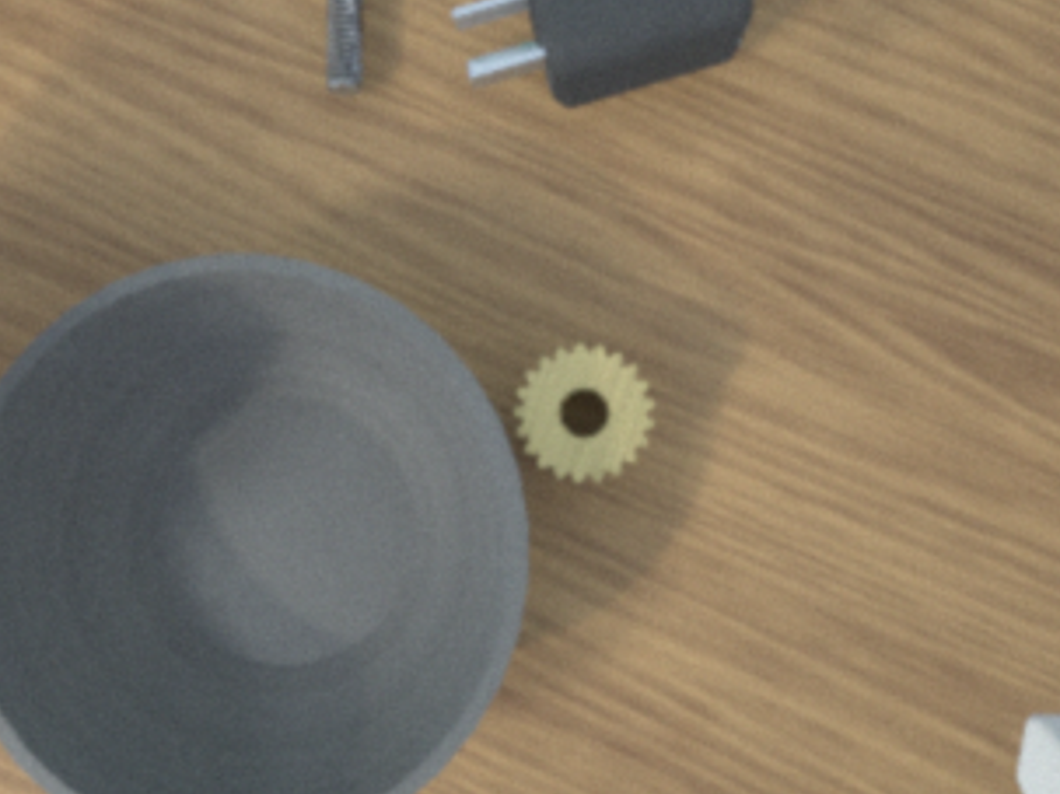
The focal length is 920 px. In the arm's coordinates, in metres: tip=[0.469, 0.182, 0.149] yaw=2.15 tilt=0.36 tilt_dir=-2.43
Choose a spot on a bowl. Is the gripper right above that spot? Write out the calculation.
Bowl: pixel (236, 557)
Spot straight below the gripper: (498, 587)
Gap right in the image ≈ -0.057 m
Gap up in the image ≈ 0.000 m
Image right, in the arm's axes = (cos(yaw), sin(yaw)) = (cos(2.15), sin(2.15)) = (-0.547, 0.837)
Image up, in the arm's axes = (-sin(yaw), cos(yaw)) = (-0.837, -0.547)
Move = gap right * image right + gap up * image up = -0.057 * (-0.547, 0.837) + 0.000 * (-0.837, -0.547) = (0.031, -0.048) m
Goal = tip + move = (0.469, 0.182) + (0.031, -0.048) = (0.500, 0.134) m
Length of the move = sqrt(0.031^2 + (-0.048)^2) = 0.057 m
Lined up (within 0.02 m)? 0.057 >= 0.02, so no
